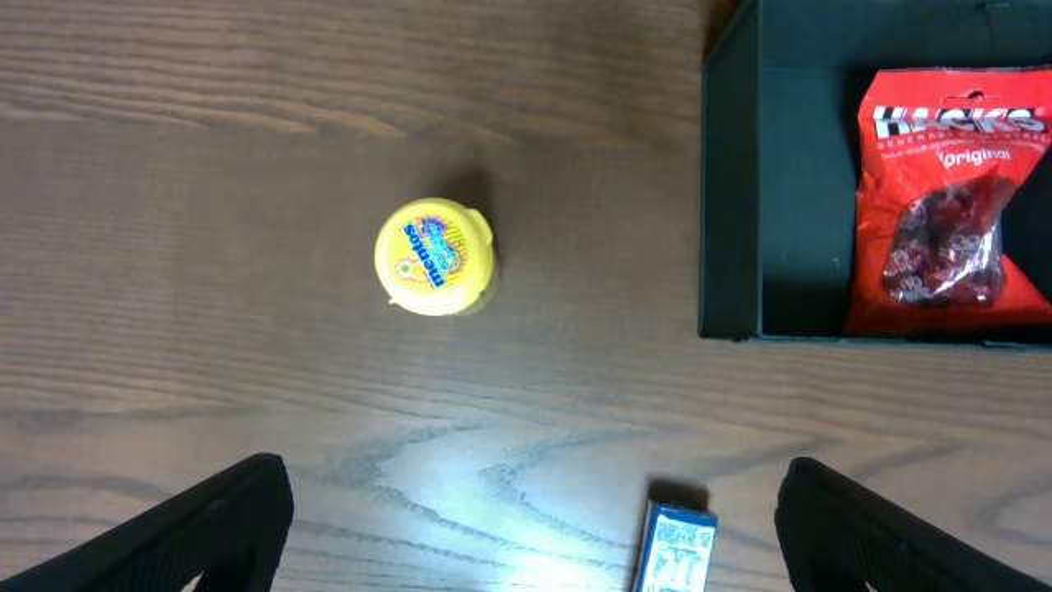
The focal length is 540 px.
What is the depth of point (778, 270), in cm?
33.8
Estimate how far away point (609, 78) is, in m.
0.351
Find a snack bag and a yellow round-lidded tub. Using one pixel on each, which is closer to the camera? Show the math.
Snack bag: pixel (950, 122), depth ≈ 30.2 cm
Yellow round-lidded tub: pixel (436, 257), depth ≈ 25.0 cm
Compare the depths: 25.0 < 30.2
Closer: yellow round-lidded tub
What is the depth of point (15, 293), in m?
0.343
